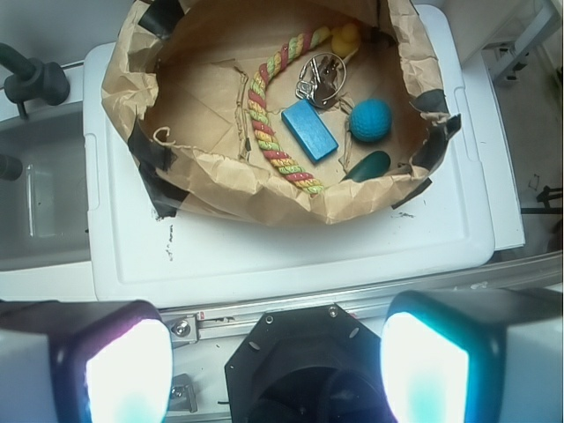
- I'd like the distance from the camera to the spot at pixel <148, 18>. (Unit: cm)
- 21.3 centimeters
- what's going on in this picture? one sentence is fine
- a gripper is over a brown paper bag on a white lid, with a colourful rope, a ball, a block, some keys and a few other small things inside the bag.
- What's the 3D distance the blue block at <309, 130> to the teal ball at <369, 120> (cm)?
- 5.8 centimeters
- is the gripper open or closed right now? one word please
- open
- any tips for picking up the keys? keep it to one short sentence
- grab them by the metal ring so they don't slip or snag on the things nearby.
